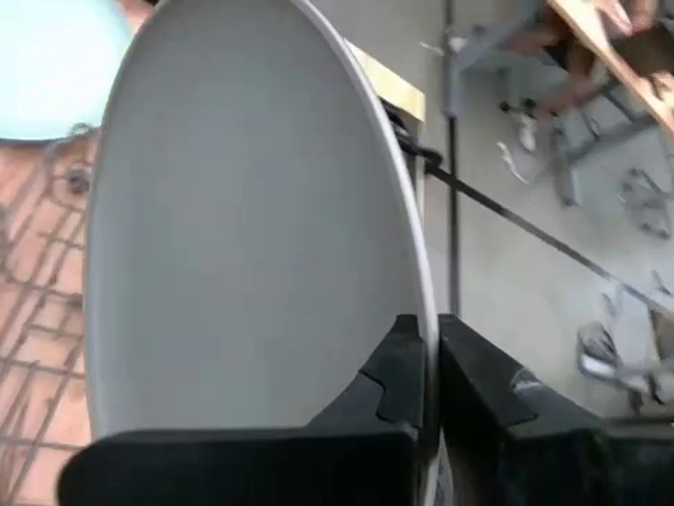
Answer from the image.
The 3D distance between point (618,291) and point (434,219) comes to 69.8 in.
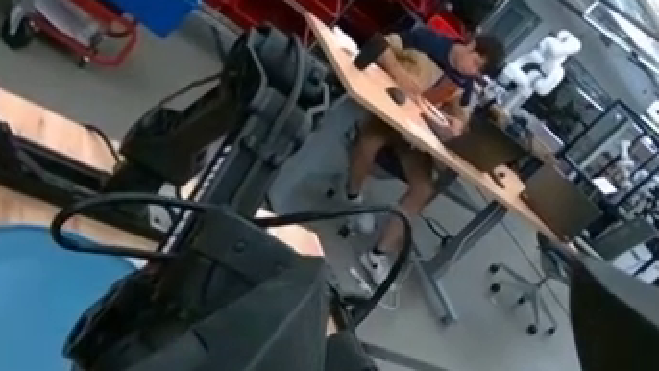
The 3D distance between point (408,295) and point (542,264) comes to 70.9 in.
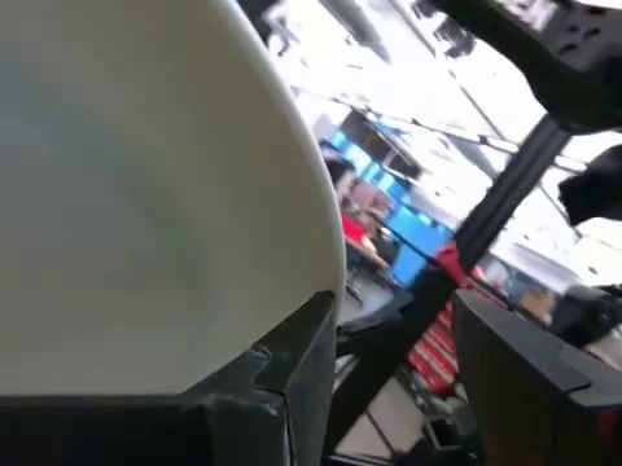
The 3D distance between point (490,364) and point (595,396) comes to 1.0 in.
